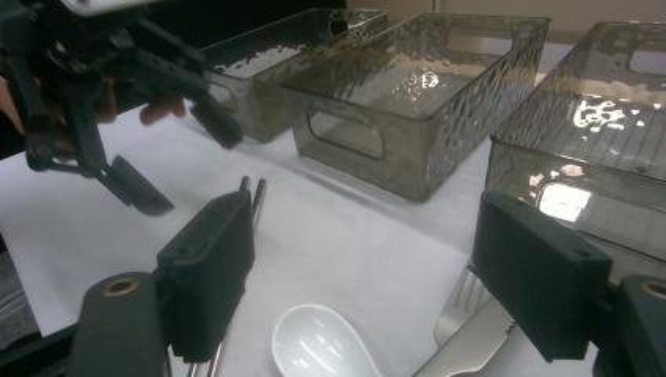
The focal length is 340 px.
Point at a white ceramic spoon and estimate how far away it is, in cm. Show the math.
Position in the image: (319, 347)
Edges: (272, 340), (362, 340)
Apparent size = 362 − 272 = 90 px
Real size ≈ 5.2 cm
Depth = focal length × real size ÷ apparent size = 340 × 5.2 ÷ 90 = 19.6 cm
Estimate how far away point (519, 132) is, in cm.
24.3
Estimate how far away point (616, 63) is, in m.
0.35
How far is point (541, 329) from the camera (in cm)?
7.4
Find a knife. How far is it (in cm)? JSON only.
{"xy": [465, 349], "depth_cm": 16.9}
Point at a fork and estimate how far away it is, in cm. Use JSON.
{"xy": [461, 302], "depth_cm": 20.6}
